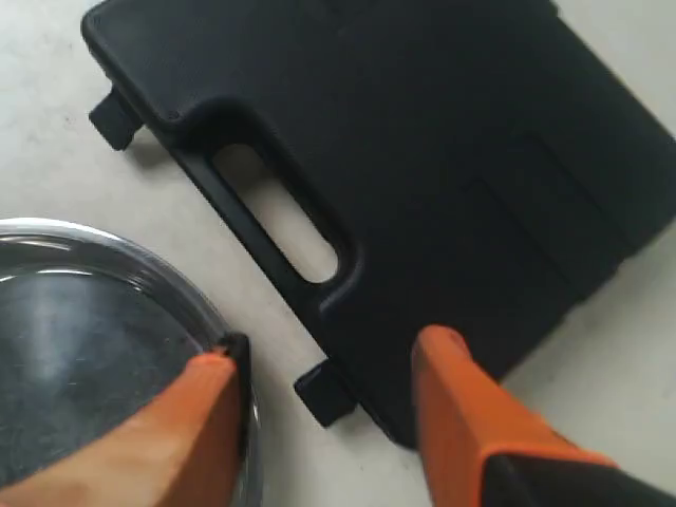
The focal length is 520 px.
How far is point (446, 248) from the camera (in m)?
0.25
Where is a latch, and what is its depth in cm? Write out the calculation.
Pixel: (326, 393)
Endpoints: (310, 370), (341, 417)
Span in the image = sqrt((341 - 310)^2 + (417 - 370)^2) = 56 px
Actual span ≈ 2.8 cm
Distance from the camera = focal length * actual span / span in the image = 520 * 2.8 / 56 = 26.0 cm
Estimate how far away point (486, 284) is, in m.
0.25
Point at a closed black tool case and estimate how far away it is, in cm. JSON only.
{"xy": [443, 157], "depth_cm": 25.9}
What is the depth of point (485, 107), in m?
0.27
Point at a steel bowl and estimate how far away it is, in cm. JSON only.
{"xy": [96, 359], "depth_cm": 28.4}
